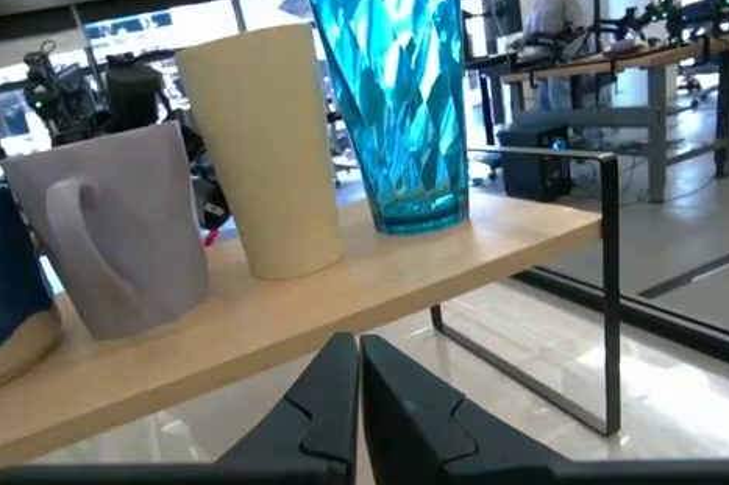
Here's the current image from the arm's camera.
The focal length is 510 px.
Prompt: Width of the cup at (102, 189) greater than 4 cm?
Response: yes

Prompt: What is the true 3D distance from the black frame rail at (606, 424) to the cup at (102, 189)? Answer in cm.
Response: Somewhere around 33.0 cm.

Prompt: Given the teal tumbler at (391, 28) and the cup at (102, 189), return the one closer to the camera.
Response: That's the cup.

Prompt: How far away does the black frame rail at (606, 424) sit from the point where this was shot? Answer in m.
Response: 0.326 m or so.

